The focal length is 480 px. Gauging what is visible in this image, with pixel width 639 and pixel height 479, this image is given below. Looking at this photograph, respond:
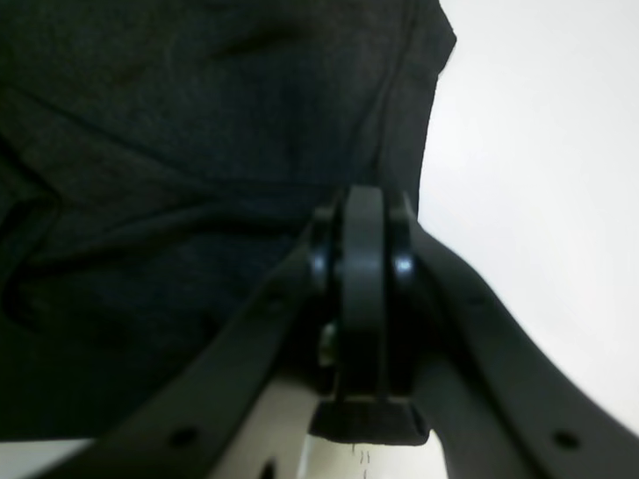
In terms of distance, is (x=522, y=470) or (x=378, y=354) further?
(x=378, y=354)

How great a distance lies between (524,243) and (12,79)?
0.21 meters

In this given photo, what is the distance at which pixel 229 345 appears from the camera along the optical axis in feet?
0.25

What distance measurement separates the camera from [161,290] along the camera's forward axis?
19.1cm

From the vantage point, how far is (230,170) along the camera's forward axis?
0.19 m

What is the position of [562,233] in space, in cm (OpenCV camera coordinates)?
(10.2, -0.2, 19.3)

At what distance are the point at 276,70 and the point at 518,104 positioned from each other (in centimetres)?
10.0

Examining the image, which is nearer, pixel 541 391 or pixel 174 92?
pixel 541 391

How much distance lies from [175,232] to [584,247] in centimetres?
16.5

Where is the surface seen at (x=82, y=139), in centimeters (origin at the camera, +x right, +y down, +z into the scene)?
(-8.8, -3.7, 19.5)

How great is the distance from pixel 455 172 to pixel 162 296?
0.13 m

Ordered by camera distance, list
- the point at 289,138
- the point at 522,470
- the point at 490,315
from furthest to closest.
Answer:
the point at 289,138 > the point at 490,315 > the point at 522,470

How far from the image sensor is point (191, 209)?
19.0 cm

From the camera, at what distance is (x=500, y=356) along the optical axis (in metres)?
0.07

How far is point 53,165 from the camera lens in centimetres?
19.5

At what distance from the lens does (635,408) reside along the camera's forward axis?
0.18 metres

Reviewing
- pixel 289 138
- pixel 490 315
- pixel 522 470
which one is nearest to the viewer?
pixel 522 470

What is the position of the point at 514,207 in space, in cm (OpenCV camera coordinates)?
(8.2, -1.3, 19.6)

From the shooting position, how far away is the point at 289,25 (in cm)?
18.3

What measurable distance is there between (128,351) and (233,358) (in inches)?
5.29

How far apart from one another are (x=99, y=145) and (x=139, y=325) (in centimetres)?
7.0

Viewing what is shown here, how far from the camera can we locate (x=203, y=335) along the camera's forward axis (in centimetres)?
18.8

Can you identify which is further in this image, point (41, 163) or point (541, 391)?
point (41, 163)
